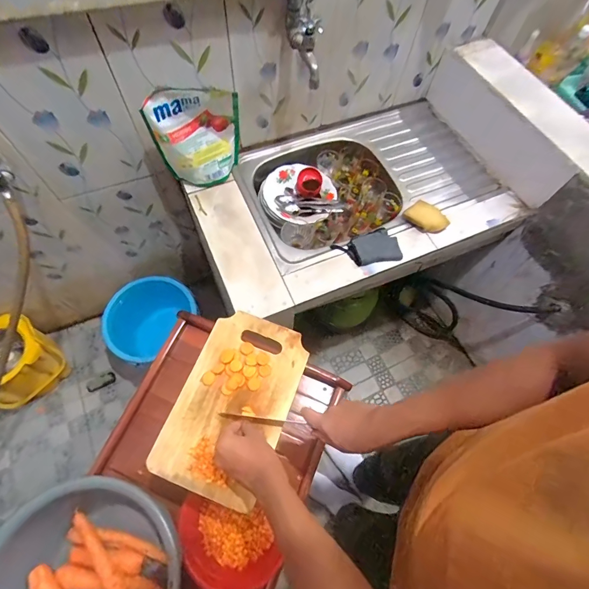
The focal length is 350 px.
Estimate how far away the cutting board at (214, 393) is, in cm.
59.2
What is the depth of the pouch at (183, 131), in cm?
81.3
